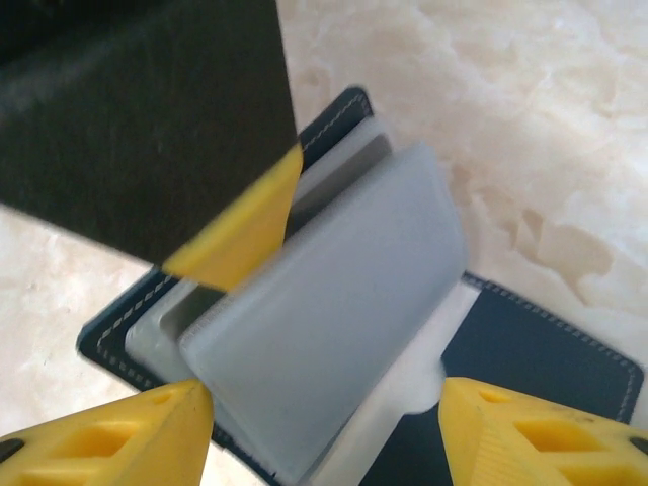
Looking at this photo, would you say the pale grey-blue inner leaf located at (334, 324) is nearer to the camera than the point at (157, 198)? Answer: no
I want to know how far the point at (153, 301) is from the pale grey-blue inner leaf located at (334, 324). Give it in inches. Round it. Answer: ~2 in
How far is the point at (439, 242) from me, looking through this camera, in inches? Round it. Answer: ~5 in
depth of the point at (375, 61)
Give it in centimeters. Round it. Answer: ~22 cm
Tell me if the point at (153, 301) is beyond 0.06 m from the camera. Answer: yes
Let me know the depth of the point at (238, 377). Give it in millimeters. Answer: ~93 mm
